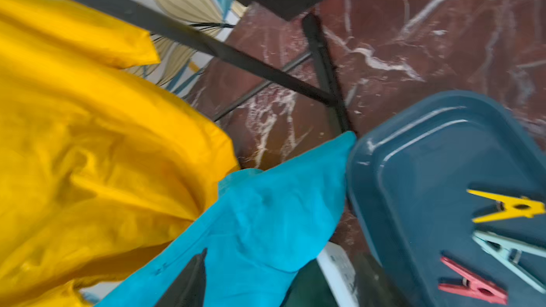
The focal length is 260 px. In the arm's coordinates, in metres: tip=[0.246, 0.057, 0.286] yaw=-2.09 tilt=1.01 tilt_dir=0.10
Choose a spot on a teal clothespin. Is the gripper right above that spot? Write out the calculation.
Teal clothespin: at (509, 250)
Going straight down, the gripper lands at: (447, 227)
Gap right in the image ≈ 0.049 m
Gap up in the image ≈ -0.017 m
Image right, in the arm's axes = (cos(yaw), sin(yaw)) = (cos(-2.09), sin(-2.09)) = (-0.496, -0.868)
Image up, in the arm's axes = (-sin(yaw), cos(yaw)) = (0.868, -0.496)
Move = gap right × image right + gap up × image up = 0.049 × (-0.496, -0.868) + (-0.017) × (0.868, -0.496) = (-0.039, -0.034) m
New position = tip + move = (0.246, 0.057) + (-0.039, -0.034) = (0.207, 0.023) m
Distance to move = √((-0.039)² + (-0.034)²) = 0.052 m
Lined up (within 0.02 m)? 0.052 ≥ 0.02, so no
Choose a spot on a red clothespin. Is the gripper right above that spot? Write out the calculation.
Red clothespin: at (475, 287)
Going straight down, the gripper lands at: (447, 227)
Gap right in the image ≈ 0.017 m
Gap up in the image ≈ -0.051 m
Image right, in the arm's axes = (cos(yaw), sin(yaw)) = (cos(-2.09), sin(-2.09)) = (-0.496, -0.868)
Image up, in the arm's axes = (-sin(yaw), cos(yaw)) = (0.868, -0.496)
Move = gap right × image right + gap up × image up = 0.017 × (-0.496, -0.868) + (-0.051) × (0.868, -0.496) = (-0.053, 0.011) m
New position = tip + move = (0.246, 0.057) + (-0.053, 0.011) = (0.193, 0.068) m
Distance to move = √((-0.053)² + 0.011²) = 0.054 m
Lined up (within 0.02 m)? 0.054 ≥ 0.02, so no
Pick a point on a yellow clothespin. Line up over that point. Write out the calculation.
Yellow clothespin: at (522, 206)
Going straight down, the gripper lands at: (447, 227)
Gap right in the image ≈ 0.065 m
Gap up in the image ≈ 0.020 m
Image right, in the arm's axes = (cos(yaw), sin(yaw)) = (cos(-2.09), sin(-2.09)) = (-0.496, -0.868)
Image up, in the arm's axes = (-sin(yaw), cos(yaw)) = (0.868, -0.496)
Move = gap right × image right + gap up × image up = 0.065 × (-0.496, -0.868) + 0.020 × (0.868, -0.496) = (-0.015, -0.066) m
New position = tip + move = (0.246, 0.057) + (-0.015, -0.066) = (0.231, -0.009) m
Distance to move = √((-0.015)² + (-0.066)²) = 0.068 m
Lined up before the move (within 0.02 m)? 0.068 ≥ 0.02, so no
